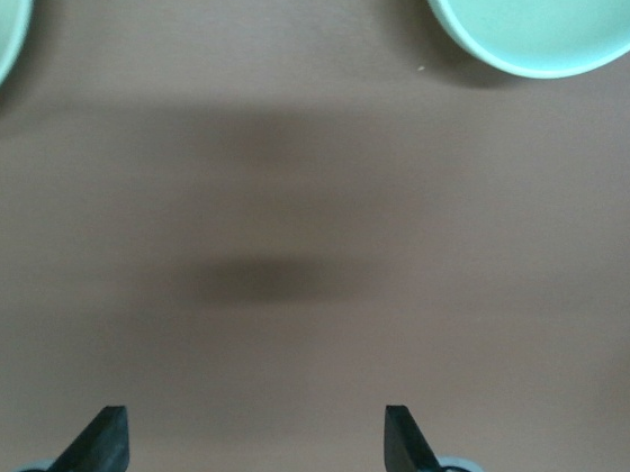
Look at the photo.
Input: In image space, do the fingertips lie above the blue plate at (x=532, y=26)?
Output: no
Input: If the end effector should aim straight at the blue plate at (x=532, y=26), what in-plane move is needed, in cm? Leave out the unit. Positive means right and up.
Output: +14.3, +17.6
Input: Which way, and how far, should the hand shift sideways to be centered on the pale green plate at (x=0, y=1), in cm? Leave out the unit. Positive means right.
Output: -13.4
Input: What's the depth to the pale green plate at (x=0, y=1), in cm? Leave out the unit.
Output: 22.0
